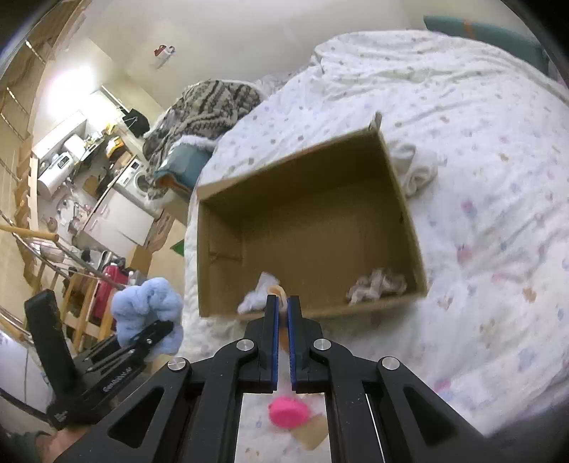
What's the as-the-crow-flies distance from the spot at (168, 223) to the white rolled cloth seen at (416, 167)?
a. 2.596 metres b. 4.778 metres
a. 2.596 metres
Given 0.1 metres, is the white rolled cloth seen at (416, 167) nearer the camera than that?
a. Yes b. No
b. No
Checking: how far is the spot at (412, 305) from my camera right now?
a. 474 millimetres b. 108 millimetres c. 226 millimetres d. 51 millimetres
c. 226 millimetres
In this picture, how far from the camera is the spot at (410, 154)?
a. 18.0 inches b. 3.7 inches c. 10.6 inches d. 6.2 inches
c. 10.6 inches
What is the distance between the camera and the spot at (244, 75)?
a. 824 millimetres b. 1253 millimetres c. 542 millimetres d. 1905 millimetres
b. 1253 millimetres
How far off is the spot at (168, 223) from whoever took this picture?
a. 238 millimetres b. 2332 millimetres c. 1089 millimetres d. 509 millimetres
b. 2332 millimetres
